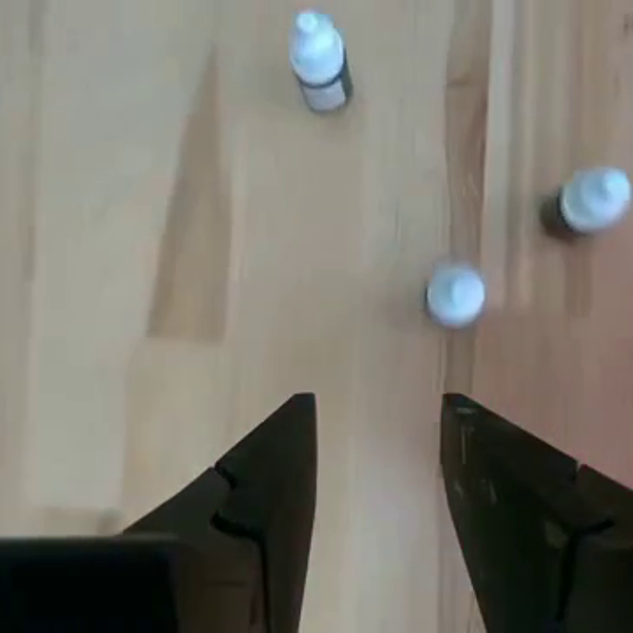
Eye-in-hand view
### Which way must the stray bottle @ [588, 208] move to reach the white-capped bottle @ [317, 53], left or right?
left

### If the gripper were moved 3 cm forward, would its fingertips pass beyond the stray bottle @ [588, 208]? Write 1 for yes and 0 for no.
0

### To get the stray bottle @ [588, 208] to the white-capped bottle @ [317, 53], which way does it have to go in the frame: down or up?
up

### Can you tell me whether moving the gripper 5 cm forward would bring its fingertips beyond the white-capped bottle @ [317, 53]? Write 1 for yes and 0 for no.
0

